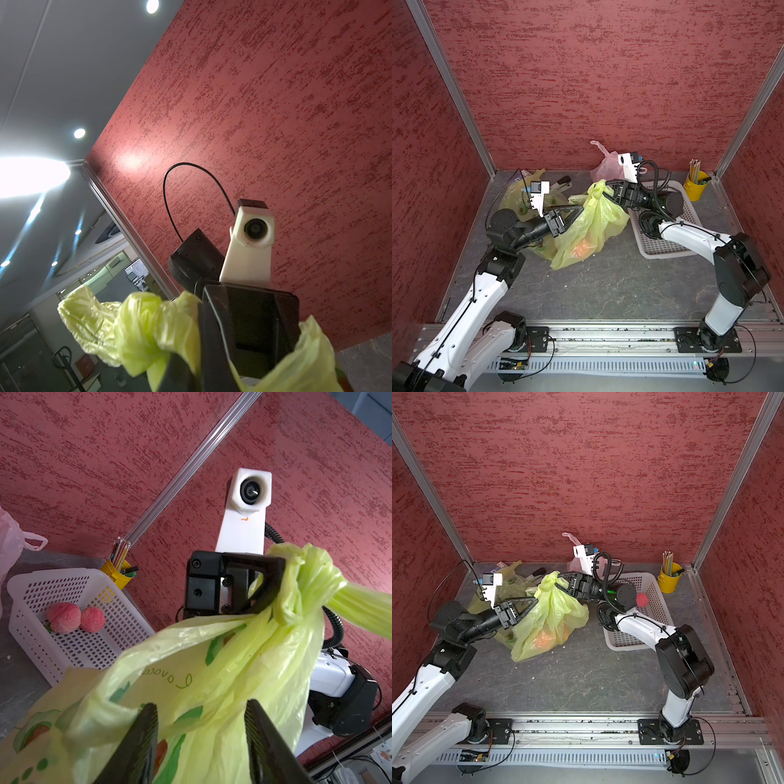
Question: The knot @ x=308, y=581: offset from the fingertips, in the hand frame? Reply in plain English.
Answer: Go 5.5 cm to the right, 3.8 cm up and 4.1 cm forward.

